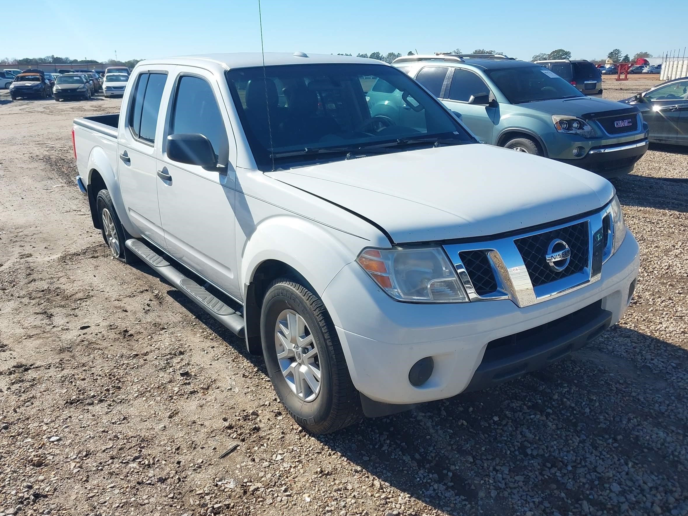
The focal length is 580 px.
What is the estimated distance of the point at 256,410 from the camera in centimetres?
349

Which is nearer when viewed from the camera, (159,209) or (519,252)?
(519,252)

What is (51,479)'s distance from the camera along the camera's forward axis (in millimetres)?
2940

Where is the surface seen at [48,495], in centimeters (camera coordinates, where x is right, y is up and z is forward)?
(-146, -118, 283)

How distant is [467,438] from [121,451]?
1.89m

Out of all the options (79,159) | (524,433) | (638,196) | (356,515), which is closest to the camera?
(356,515)

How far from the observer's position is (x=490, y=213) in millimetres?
2675

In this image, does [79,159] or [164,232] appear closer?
[164,232]

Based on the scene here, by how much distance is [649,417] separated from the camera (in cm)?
322

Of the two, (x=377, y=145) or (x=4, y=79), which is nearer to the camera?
(x=377, y=145)

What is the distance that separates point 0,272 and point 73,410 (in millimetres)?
3193

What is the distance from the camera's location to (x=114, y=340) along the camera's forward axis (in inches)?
176

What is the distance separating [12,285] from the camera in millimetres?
5634

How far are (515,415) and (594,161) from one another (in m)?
5.48

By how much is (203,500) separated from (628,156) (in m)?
7.38

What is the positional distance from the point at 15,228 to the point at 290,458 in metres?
6.31

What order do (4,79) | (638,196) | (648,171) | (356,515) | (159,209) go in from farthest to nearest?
(4,79) > (648,171) > (638,196) > (159,209) > (356,515)

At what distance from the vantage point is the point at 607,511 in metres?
2.57

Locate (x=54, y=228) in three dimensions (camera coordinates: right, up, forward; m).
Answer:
(-3.81, 0.39, 7.60)

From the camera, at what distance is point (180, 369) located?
4.00 m

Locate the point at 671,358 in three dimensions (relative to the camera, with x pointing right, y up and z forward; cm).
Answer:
(220, -68, 385)

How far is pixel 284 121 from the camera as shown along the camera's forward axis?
3.66m

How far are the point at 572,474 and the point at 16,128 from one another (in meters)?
21.6
